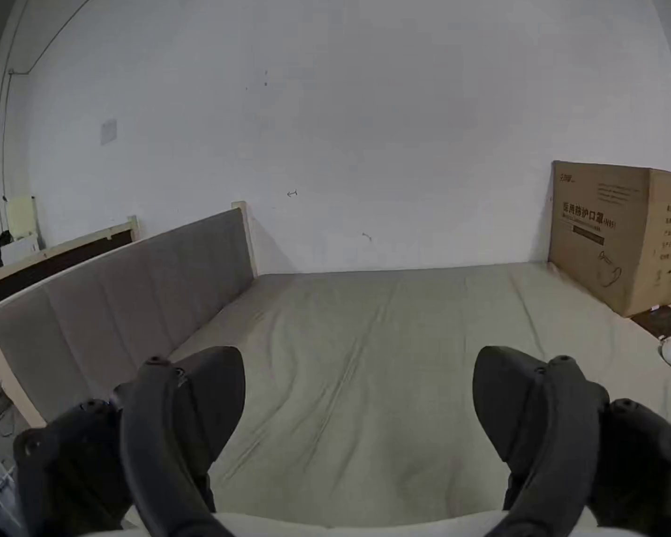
Give me the range from the camera to the surface at [241, 148]. Roughly is fine. Answer in a sentence.
Answer:
I'd say 115 cm.
Give me the range from the camera to the surface at [396, 24]. Roughly is fine. Tell me briefly.
Answer:
Roughly 81 cm.
What's the camera depth reading for the surface at [217, 272]? Roughly is fine. Tell me briefly.
Answer:
101 cm, roughly.
Can you tell how far the surface at [553, 245] is from the camera? Roughly is fine. Tell me briefly.
Answer:
Maybe 100 cm.
In the actual world, the surface at [217, 272] is how far from the surface at [426, 60]? Roughly is fine. Tell me briefly.
Answer:
Roughly 126 cm.
Which of these two is further from the camera: the surface at [251, 65], the surface at [426, 60]? Answer in a sentence.
Answer:
The farther one is the surface at [251, 65].
Could you work out the distance between the surface at [241, 148] and the surface at [553, 245]? Roughly is fine. Tell me briefly.
Answer:
Approximately 160 cm.
Quick one: depth of the surface at [367, 216]? Roughly is fine. Answer in a sentence.
Answer:
It's roughly 116 cm from the lens.
